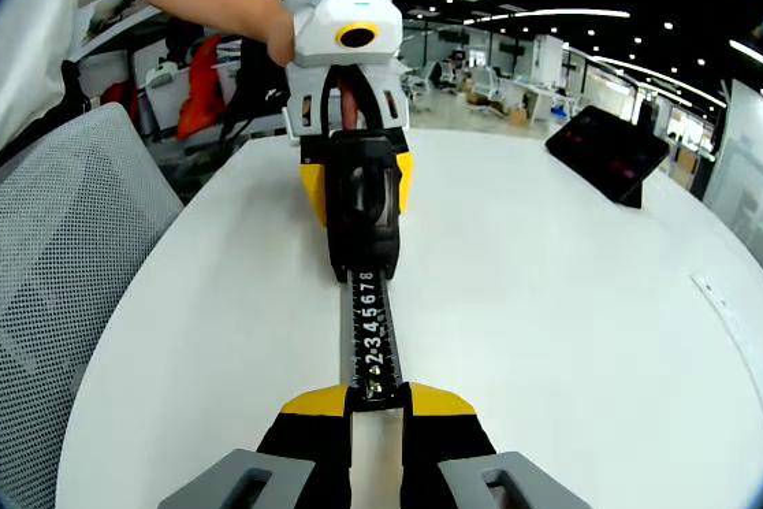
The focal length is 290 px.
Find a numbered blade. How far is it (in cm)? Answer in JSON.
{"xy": [376, 371], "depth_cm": 11.9}
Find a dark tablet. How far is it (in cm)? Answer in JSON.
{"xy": [613, 153], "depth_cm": 34.0}
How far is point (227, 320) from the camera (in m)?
0.161
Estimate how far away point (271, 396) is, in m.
0.124
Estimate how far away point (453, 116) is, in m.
3.627
